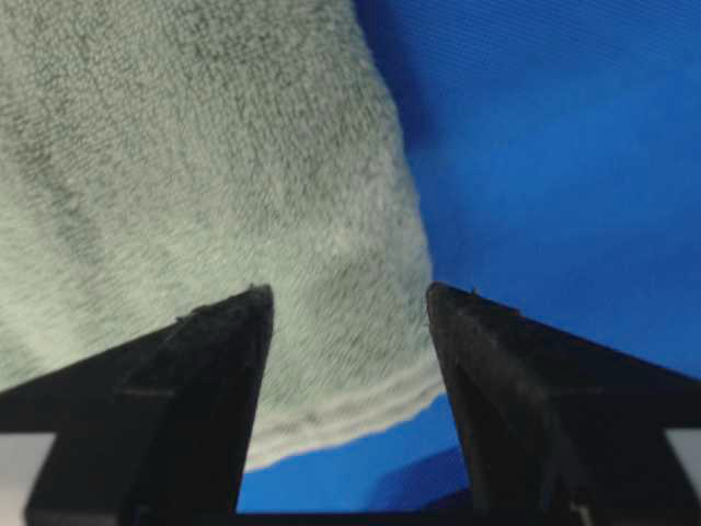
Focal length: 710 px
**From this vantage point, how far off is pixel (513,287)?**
225mm

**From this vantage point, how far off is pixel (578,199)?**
216mm

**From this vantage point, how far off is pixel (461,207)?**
214mm

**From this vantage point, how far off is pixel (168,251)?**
189mm

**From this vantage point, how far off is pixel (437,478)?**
255mm

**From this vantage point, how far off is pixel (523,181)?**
213mm

